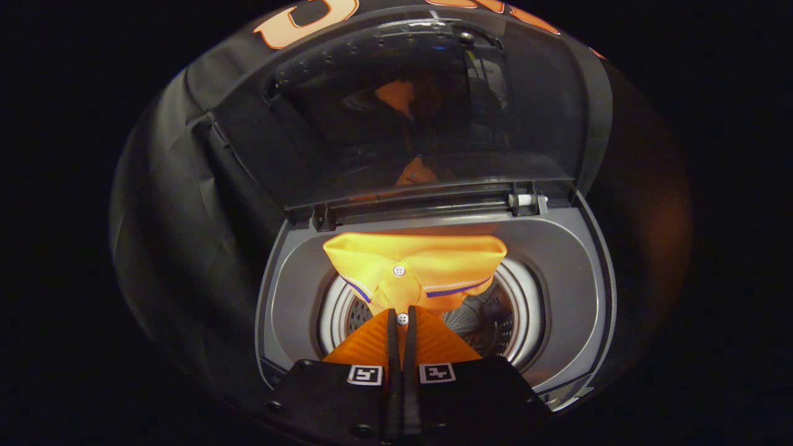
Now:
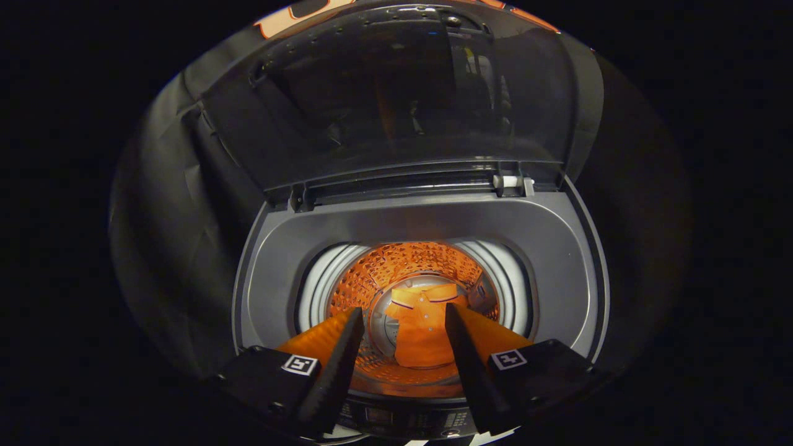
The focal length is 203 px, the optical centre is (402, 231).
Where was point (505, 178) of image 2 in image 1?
[520, 197]
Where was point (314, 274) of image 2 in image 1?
[335, 290]
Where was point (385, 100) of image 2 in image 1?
[404, 123]
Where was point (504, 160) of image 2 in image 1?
[519, 179]
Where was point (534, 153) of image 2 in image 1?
[547, 171]
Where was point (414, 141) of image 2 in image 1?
[433, 164]
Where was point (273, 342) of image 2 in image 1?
[298, 354]
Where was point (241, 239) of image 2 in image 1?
[258, 251]
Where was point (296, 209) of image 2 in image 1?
[318, 228]
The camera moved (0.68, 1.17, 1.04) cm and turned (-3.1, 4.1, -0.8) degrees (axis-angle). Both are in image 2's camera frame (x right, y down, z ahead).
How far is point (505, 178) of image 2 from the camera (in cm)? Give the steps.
Match in image 1: (520, 197)
Lens distortion: too large to triangulate
Depth by eye ~ 17.5 cm
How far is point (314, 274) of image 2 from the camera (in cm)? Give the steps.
Match in image 1: (335, 290)
Lens distortion: too large to triangulate
Depth by eye ~ 25.3 cm
